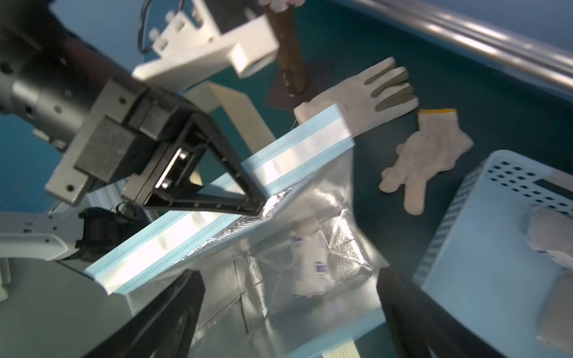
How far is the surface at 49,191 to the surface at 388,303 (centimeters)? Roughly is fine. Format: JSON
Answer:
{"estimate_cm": 17}
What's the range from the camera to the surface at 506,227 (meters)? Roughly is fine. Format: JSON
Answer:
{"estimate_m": 0.32}
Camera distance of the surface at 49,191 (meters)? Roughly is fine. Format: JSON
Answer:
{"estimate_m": 0.10}
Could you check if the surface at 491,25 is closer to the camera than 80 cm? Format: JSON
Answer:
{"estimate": true}
